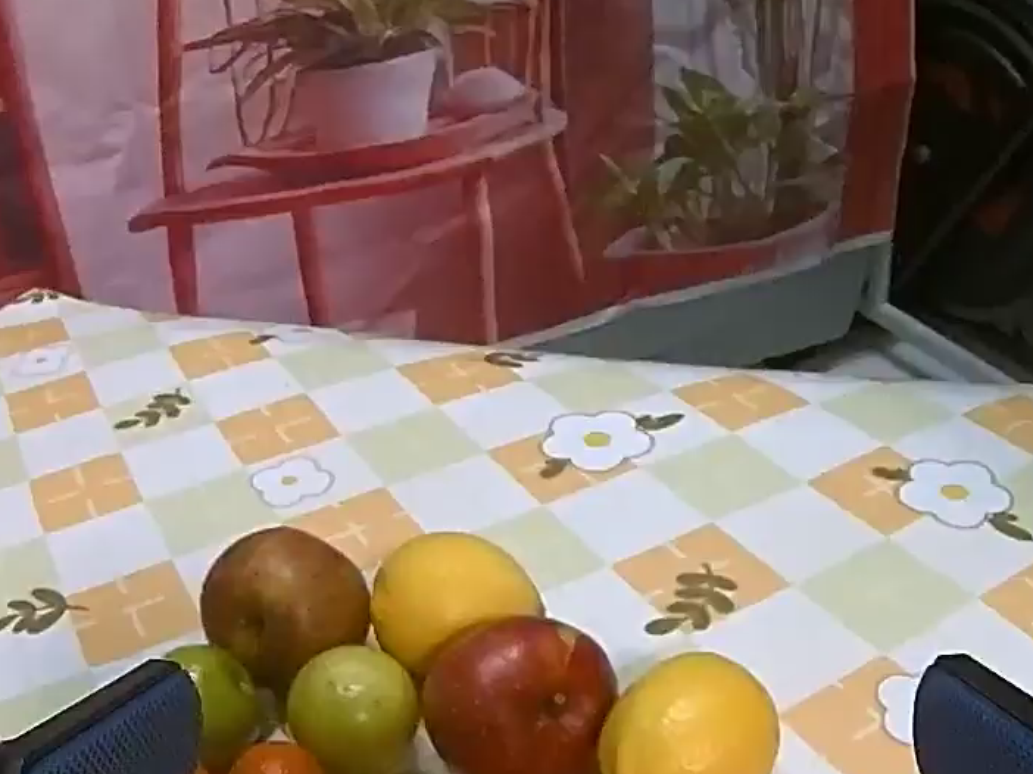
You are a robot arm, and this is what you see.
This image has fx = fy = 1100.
**Question:** Putting the lemon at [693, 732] into the spot the green fruit at [350, 699] currently occupies means moving it which way in the image, right or left?
**Answer:** left

**Question:** If a line-scan sensor read this frame column by column starting from the right edge, which would it capture first, the green fruit at [350, 699] or the lemon?
**Answer:** the lemon

